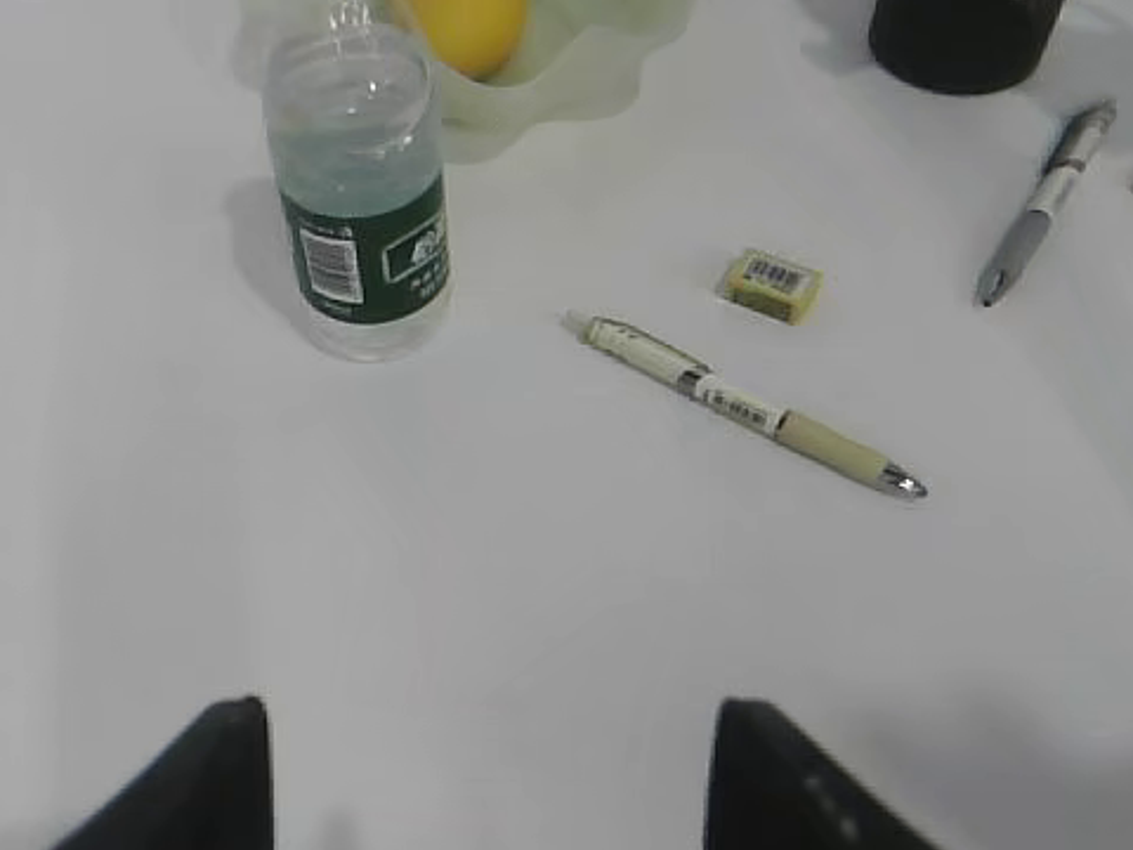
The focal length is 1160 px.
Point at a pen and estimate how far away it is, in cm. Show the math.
Position in the image: (610, 336)
Endpoints: (568, 314), (922, 497)
Apparent size = √((922 − 568)² + (497 − 314)²) = 399 px
Actual size ≈ 14.9 cm
Distance = focal length × actual size / apparent size = 1160 × 14.9 / 399 = 43.3 cm
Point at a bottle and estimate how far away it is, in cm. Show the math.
Position in the image: (348, 95)
Endpoints: (272, 158), (439, 146)
Apparent size = √((439 − 272)² + (158 − 146)²) = 167 px
Actual size ≈ 5.6 cm
Distance = focal length × actual size / apparent size = 1160 × 5.6 / 167 = 38.9 cm
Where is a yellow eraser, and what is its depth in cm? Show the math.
Position in the image: (761, 279)
Endpoints: (730, 268), (813, 302)
Apparent size = √((813 − 730)² + (302 − 268)²) = 90 px
Actual size ≈ 3.5 cm
Distance = focal length × actual size / apparent size = 1160 × 3.5 / 90 = 45.1 cm
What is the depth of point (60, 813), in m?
0.35
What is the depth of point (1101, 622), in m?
0.38
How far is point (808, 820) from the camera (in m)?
0.09
